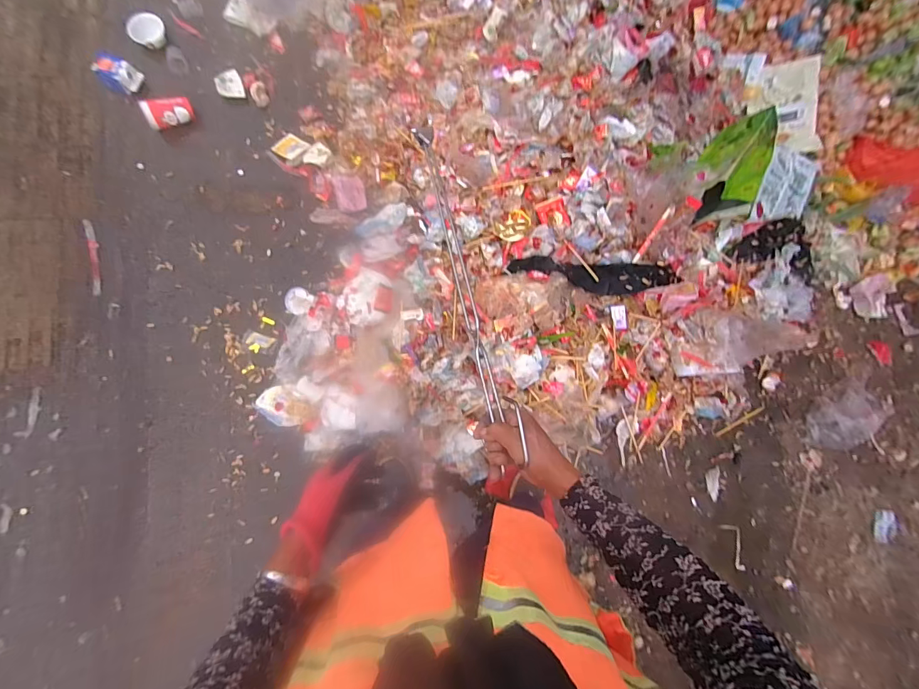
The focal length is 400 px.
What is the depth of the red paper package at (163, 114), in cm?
130.2
